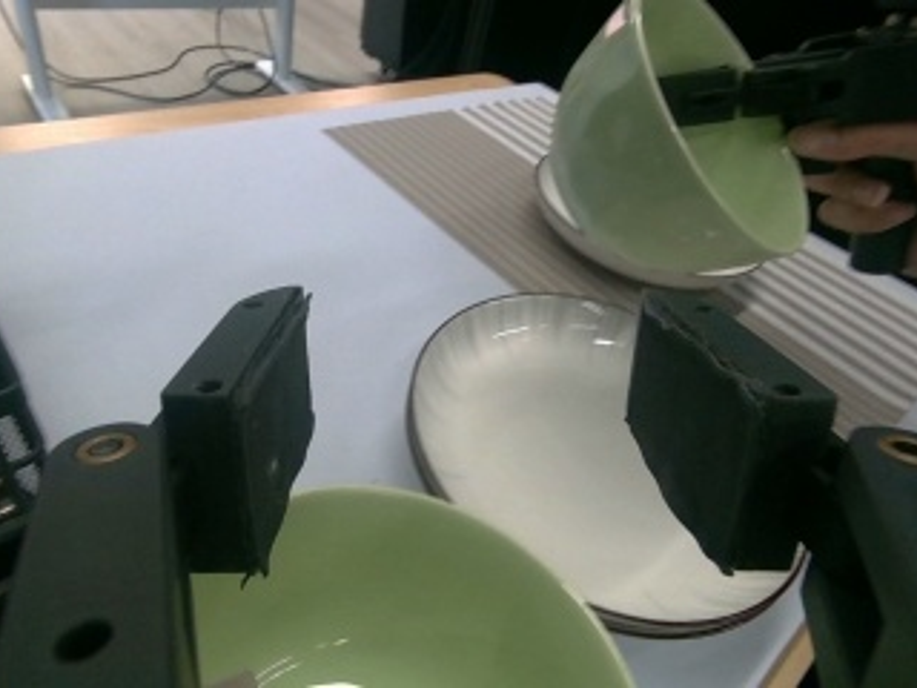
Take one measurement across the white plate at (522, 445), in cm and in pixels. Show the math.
Actual span ≈ 17.3 cm
Edge pixels: (475, 307), (672, 634)
Apparent span = √((672 - 475)² + (634 - 307)²) = 382 px
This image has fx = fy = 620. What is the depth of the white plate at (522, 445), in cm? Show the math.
Distance from the camera = focal length · actual span / apparent span = 620 · 17.3 / 382 = 28.1 cm
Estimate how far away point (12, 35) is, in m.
2.015
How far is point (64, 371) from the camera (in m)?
0.293
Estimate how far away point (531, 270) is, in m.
0.428
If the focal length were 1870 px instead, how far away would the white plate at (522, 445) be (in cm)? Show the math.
Distance from the camera = focal length · actual span / apparent span = 1870 · 17.3 / 382 = 84.7 cm
